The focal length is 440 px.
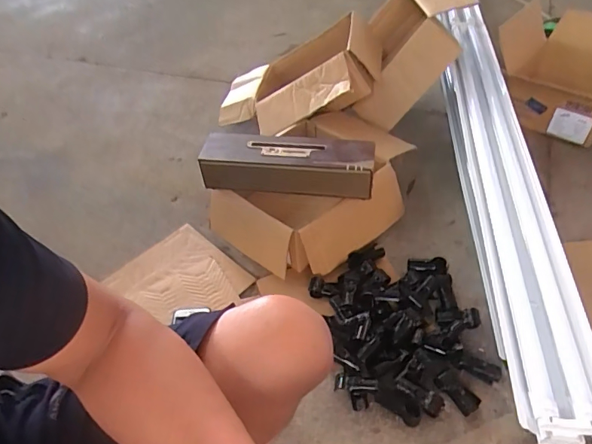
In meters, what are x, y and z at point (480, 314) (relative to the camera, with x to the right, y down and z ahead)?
(0.379, 0.190, 0.909)

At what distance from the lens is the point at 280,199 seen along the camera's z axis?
41.09 inches

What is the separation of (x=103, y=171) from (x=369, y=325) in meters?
1.144

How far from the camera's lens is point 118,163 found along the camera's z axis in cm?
158.1

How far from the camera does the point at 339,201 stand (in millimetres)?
1001

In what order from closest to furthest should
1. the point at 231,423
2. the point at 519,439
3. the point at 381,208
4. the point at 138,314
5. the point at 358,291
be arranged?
the point at 231,423 → the point at 138,314 → the point at 519,439 → the point at 358,291 → the point at 381,208

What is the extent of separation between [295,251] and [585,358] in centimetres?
54.7

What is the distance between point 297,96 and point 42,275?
3.462ft

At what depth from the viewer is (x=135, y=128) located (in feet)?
5.806

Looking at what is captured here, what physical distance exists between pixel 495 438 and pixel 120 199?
117.9 cm

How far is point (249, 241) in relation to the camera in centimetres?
104.5

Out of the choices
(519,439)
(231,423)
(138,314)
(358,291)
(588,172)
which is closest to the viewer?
(231,423)

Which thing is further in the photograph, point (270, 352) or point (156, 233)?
point (156, 233)

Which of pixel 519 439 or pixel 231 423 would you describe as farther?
pixel 519 439

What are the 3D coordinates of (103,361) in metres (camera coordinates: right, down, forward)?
(-0.170, 0.123, 0.392)

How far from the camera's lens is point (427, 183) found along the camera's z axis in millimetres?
1178

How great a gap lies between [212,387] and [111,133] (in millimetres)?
1507

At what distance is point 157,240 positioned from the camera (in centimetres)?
117.6

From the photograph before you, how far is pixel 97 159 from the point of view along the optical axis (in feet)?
5.315

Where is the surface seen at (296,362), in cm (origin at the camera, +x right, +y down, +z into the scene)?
(0.0, 13.9, 43.9)

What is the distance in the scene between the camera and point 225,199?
3.530ft

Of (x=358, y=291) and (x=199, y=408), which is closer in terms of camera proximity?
(x=199, y=408)

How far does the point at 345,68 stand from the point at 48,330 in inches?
41.75
